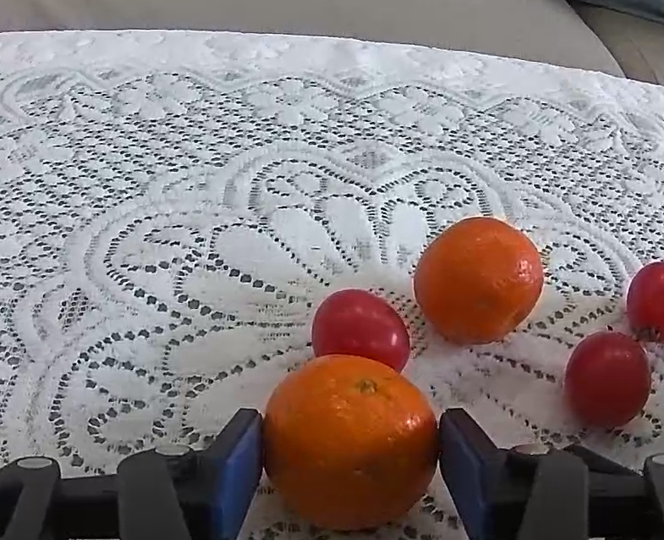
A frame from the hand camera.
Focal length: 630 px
How far away does the spot at pixel x=58, y=223 sit from the point where this was shot, in metres? Just the number. 0.251
How far away does the spot at pixel x=574, y=116 sit from the point where this was shot, in metres? Just the number. 0.380
How far away does the spot at pixel x=527, y=474 sit from the point where this was shot, in metres? Just the number. 0.106
